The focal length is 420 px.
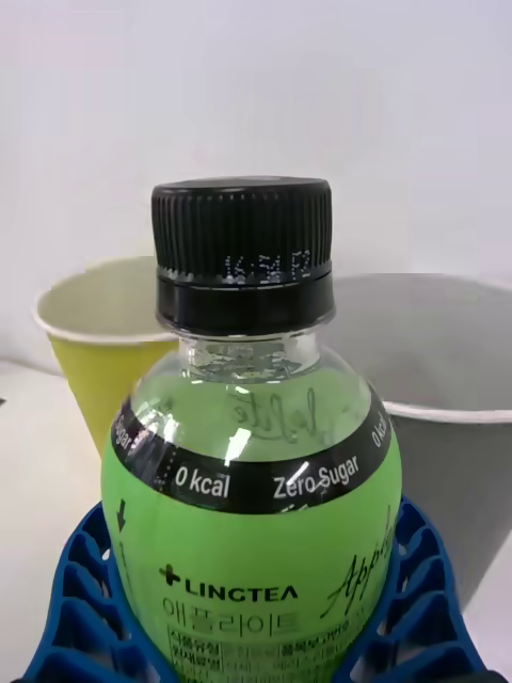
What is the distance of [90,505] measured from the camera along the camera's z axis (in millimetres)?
436

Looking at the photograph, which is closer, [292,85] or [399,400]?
[292,85]

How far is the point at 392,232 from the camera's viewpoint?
0.35m

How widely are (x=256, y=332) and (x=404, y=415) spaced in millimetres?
139

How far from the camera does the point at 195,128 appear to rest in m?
0.39

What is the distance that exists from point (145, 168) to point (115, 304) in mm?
144

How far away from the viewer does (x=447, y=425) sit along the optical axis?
0.19 m

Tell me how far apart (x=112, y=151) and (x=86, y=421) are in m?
0.28

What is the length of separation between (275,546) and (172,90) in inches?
16.35

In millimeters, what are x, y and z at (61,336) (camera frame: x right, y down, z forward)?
(-132, -5, 291)

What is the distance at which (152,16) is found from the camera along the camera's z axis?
0.36 meters

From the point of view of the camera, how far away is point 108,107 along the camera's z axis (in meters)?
0.42

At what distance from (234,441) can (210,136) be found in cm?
37.5

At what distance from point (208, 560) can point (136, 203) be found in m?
0.44

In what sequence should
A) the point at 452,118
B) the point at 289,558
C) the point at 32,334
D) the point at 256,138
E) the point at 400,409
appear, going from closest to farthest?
the point at 289,558 → the point at 400,409 → the point at 452,118 → the point at 256,138 → the point at 32,334

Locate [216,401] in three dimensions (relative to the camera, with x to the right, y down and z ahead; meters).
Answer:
(-0.007, 0.011, 0.080)

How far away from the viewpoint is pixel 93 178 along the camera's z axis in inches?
18.29

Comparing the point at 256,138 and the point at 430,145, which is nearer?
the point at 430,145

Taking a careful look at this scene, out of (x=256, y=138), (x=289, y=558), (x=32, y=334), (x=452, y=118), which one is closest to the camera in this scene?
(x=289, y=558)

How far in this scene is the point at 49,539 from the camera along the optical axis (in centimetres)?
40.1

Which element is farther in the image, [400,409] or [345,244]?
[345,244]

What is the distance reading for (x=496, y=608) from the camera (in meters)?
0.33

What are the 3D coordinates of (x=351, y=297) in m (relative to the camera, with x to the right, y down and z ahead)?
(0.086, -0.041, 0.363)
